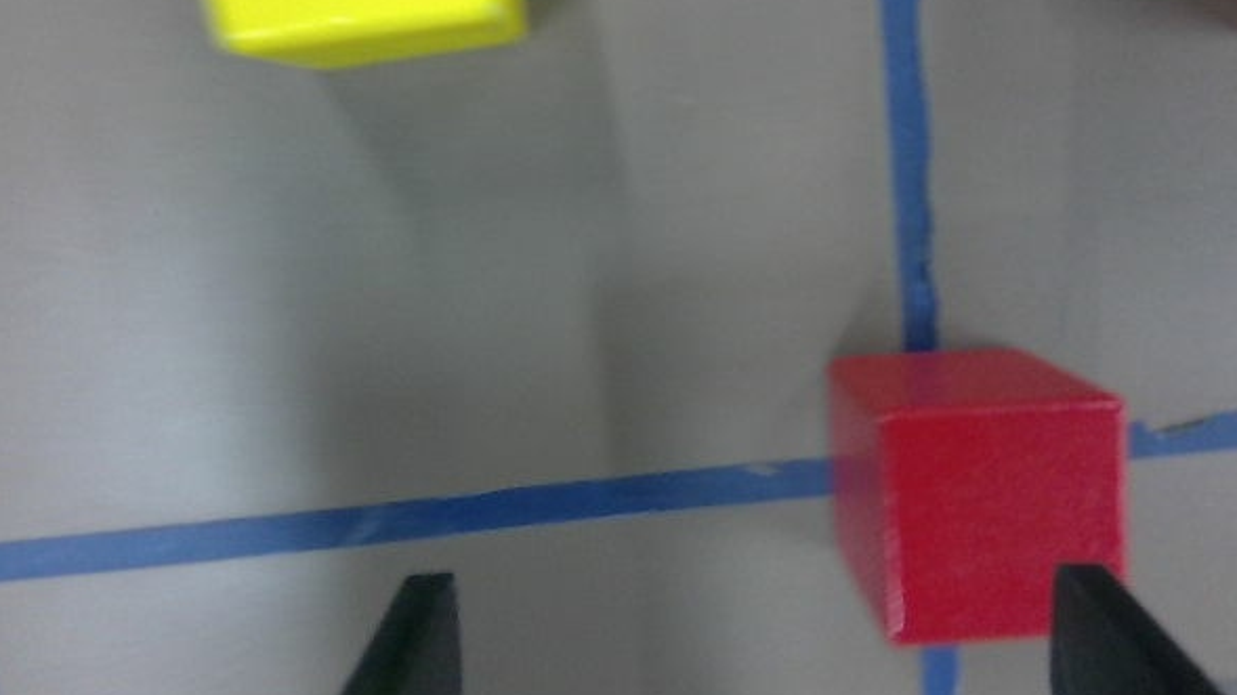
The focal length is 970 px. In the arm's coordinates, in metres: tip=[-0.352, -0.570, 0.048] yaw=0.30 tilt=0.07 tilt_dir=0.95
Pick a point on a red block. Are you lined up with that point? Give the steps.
Red block: pixel (981, 458)
Where the gripper would land: (714, 483)
Offset right in the image ~ 0.041 m
Offset up in the image ~ 0.019 m
Image right, in the arm's axes = (cos(yaw), sin(yaw)) = (cos(0.30), sin(0.30)) = (0.955, 0.296)
Image up, in the arm's axes = (-sin(yaw), cos(yaw)) = (-0.296, 0.955)
Move = offset right * image right + offset up * image up = 0.041 * (0.955, 0.296) + 0.019 * (-0.296, 0.955) = (0.034, 0.030) m
Goal = tip + move = (-0.352, -0.570) + (0.034, 0.030) = (-0.318, -0.540) m
Length of the move = sqrt(0.034**2 + 0.030**2) = 0.045 m
Lined up (within 0.02 m)? 0.045 >= 0.02, so no
